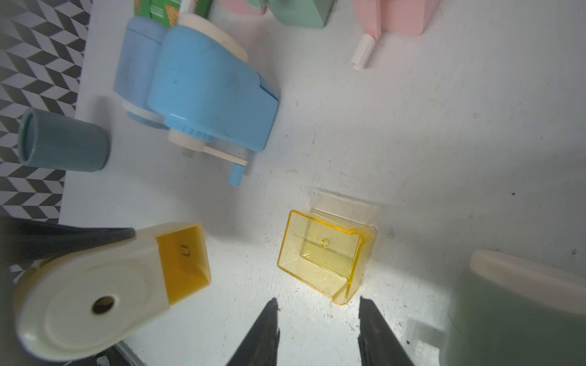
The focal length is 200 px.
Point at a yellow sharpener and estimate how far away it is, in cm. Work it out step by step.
Pixel: (326, 247)
Edges: (281, 246), (364, 268)
Span in the image = √((364 − 281)² + (268 − 246)²) = 86 px
Physical span ≈ 7.2 cm
Depth = focal length × physical span ÷ span in the image = 200 × 7.2 ÷ 86 = 16.7 cm
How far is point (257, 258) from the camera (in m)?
0.198
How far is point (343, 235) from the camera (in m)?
0.162
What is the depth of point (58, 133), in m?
0.280
